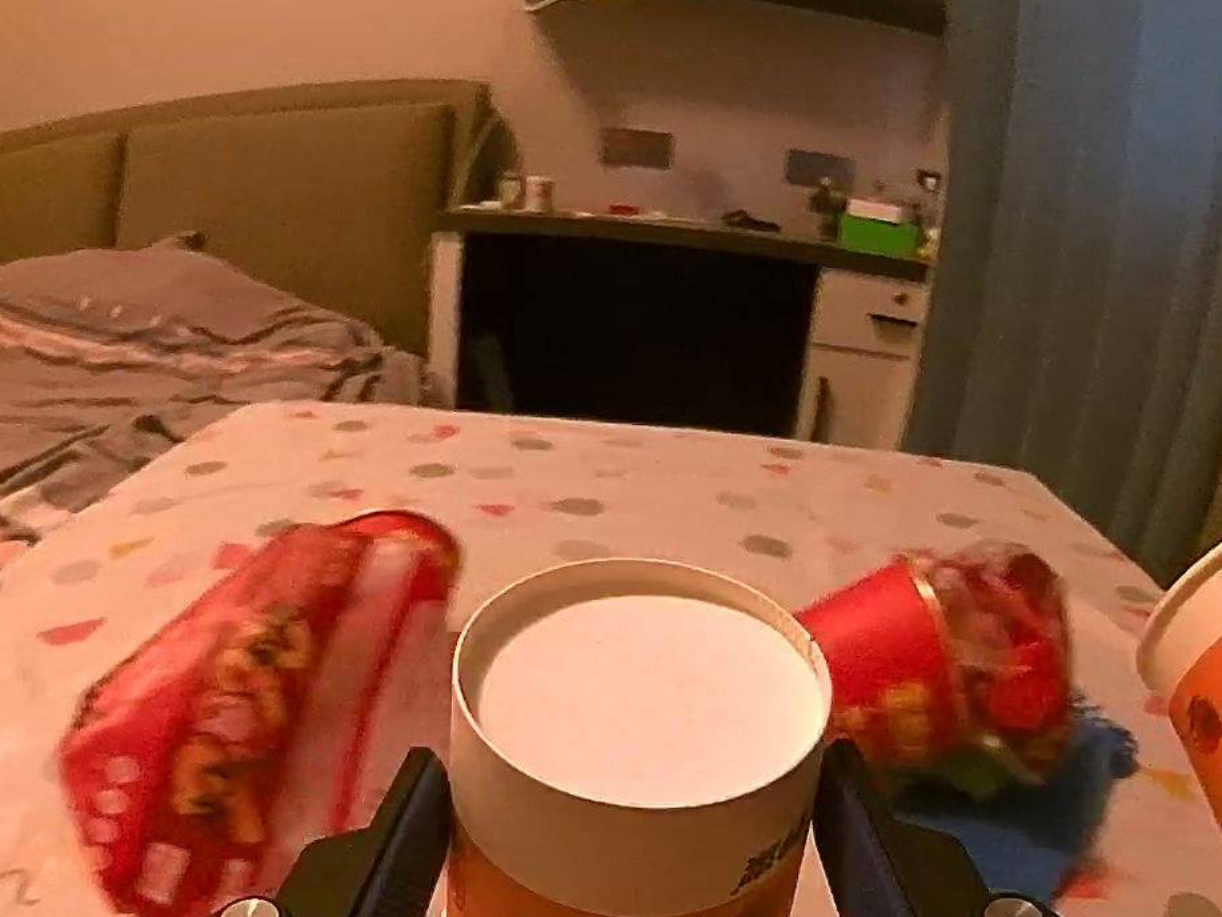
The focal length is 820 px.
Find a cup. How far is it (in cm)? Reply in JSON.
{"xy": [638, 716], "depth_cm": 10.8}
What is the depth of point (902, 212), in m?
1.643
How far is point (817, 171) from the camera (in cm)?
186.1
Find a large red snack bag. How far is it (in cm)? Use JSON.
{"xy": [187, 752], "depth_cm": 20.6}
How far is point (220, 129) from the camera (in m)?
1.592
